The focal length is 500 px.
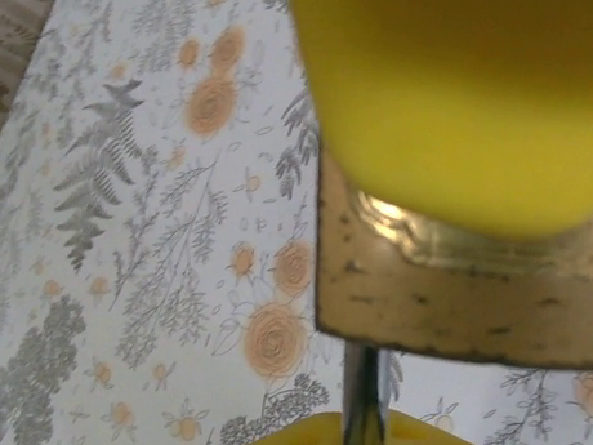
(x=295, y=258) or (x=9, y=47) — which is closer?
(x=295, y=258)

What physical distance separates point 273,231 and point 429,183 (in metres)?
0.269

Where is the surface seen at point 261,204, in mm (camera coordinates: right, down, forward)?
(-21, -11, 311)

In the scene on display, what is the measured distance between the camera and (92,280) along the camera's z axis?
383mm

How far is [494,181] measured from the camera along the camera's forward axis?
0.030 metres

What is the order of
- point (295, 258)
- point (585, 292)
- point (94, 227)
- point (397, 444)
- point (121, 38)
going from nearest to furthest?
1. point (585, 292)
2. point (397, 444)
3. point (295, 258)
4. point (94, 227)
5. point (121, 38)

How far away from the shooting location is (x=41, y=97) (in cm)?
49.3

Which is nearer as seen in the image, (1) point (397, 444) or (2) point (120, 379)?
(1) point (397, 444)

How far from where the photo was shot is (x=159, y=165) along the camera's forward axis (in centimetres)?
37.3

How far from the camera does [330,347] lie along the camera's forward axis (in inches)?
10.22

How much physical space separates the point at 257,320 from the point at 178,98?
7.25 inches

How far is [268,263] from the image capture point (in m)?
0.296

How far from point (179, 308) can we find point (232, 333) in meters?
0.048

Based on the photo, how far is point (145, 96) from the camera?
1.327 ft

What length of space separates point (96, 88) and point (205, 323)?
9.76 inches

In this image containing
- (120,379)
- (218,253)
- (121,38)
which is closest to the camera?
(218,253)

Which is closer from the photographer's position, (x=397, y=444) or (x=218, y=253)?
(x=397, y=444)

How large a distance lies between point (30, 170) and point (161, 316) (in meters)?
0.230

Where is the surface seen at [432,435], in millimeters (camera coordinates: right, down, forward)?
(21, 33, 74)

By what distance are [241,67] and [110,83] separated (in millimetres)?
145

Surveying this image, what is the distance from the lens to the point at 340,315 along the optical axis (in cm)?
4.1

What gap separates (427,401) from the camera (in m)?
0.224

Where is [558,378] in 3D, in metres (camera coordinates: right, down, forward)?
(0.109, 0.065, 0.196)
